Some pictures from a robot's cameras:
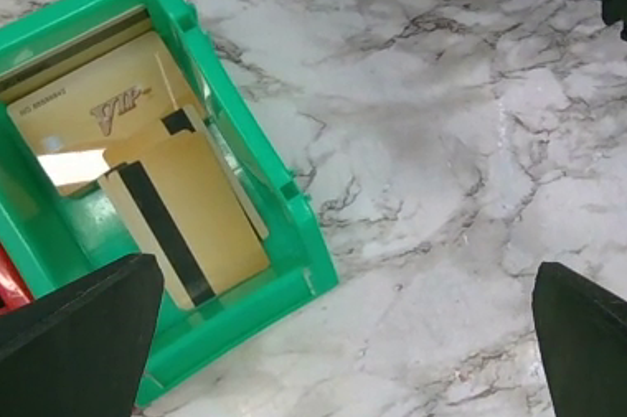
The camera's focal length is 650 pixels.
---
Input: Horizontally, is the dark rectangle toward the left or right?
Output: left
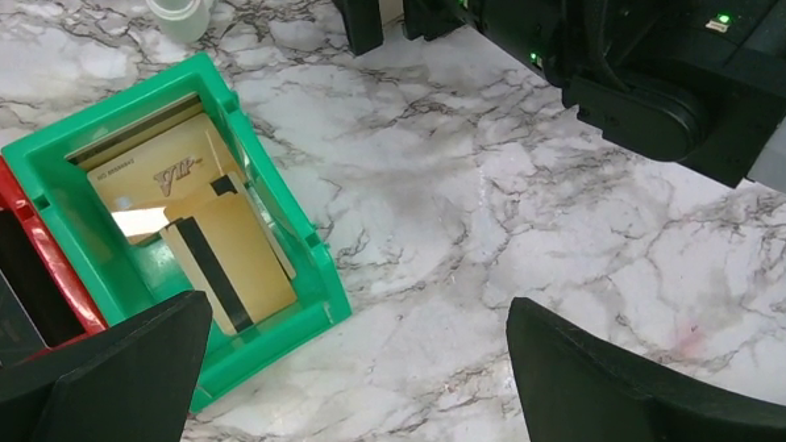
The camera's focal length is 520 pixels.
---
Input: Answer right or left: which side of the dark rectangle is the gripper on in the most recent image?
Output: right
